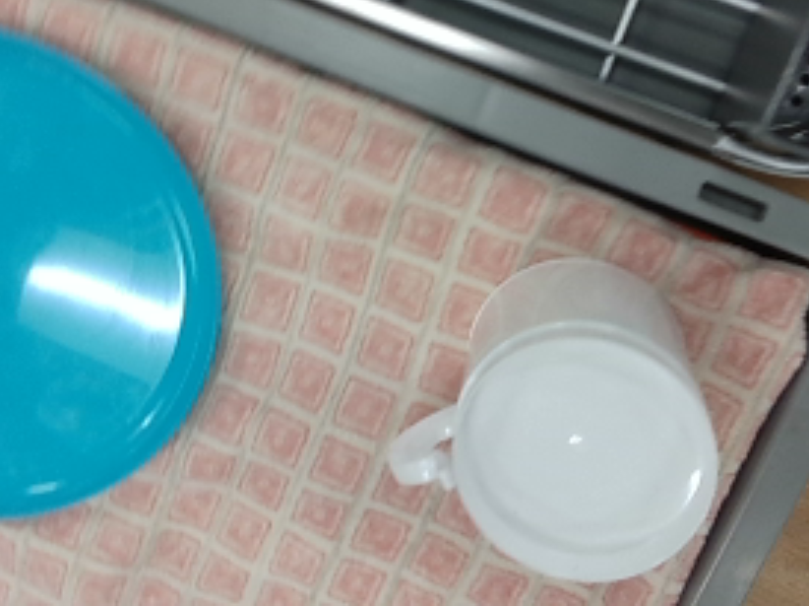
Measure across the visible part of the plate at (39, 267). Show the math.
Actual size ≈ 15.3 cm
Edges: (70, 63), (70, 504)
Size in pixels = 504 - 63 = 441 px
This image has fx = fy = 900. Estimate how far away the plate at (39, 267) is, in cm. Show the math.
Distance = focal length * actual size / size in pixels = 900 * 15.3 / 441 = 31.2 cm
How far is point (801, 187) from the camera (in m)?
0.381
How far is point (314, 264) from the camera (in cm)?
31.1
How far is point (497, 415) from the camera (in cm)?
23.3
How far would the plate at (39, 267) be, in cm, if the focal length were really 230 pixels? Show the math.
Distance = focal length * actual size / size in pixels = 230 * 15.3 / 441 = 8.0 cm
